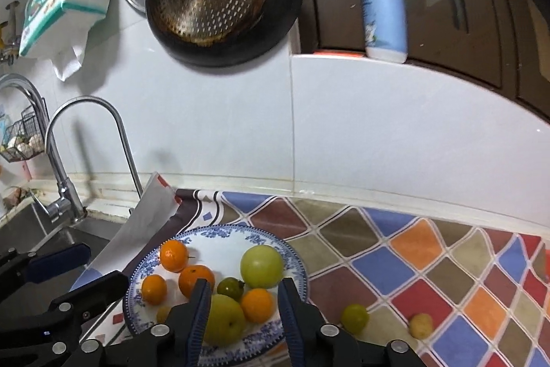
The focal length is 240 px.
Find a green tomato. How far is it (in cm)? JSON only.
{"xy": [261, 262], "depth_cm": 25.2}
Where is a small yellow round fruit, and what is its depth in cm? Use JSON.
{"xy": [420, 326], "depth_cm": 17.4}
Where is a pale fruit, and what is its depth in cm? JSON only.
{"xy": [226, 319], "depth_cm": 19.5}
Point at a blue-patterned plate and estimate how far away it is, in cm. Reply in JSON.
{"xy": [217, 248], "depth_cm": 32.8}
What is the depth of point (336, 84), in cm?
25.1
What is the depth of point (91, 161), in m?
0.497
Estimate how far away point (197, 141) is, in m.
0.370
